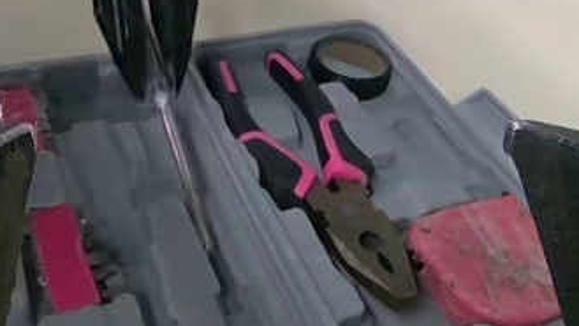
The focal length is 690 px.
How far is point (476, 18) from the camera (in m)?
0.443
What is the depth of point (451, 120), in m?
0.340
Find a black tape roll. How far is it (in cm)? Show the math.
Pixel: (349, 60)
Edge pixels: (311, 49), (389, 81)
Apparent size = sqrt((389 - 311)^2 + (81 - 49)^2) = 84 px
Physical size ≈ 4.3 cm
Distance = focal length * physical size / apparent size = 690 * 4.3 / 84 = 35.3 cm
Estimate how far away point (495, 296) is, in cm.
25.2
